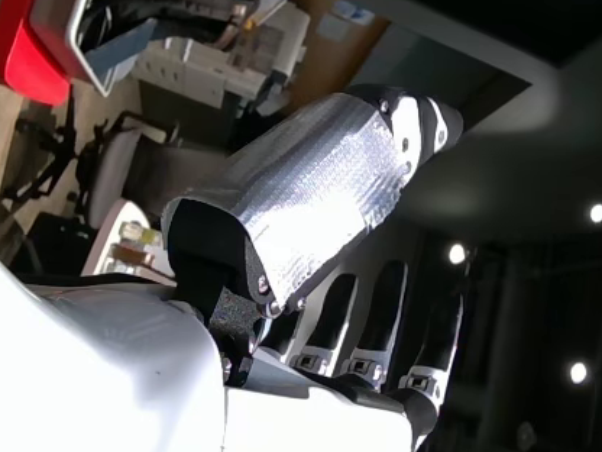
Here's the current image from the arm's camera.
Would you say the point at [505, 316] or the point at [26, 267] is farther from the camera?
The more distant is the point at [505, 316].

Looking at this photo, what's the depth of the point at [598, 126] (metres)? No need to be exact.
Roughly 3.3 metres from the viewpoint.

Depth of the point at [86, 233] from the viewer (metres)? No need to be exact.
Maybe 3.3 metres.

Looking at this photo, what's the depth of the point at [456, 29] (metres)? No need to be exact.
It's roughly 3.2 metres from the lens.

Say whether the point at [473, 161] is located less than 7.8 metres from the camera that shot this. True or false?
true

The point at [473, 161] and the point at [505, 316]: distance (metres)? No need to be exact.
Around 1.6 metres, point to point.

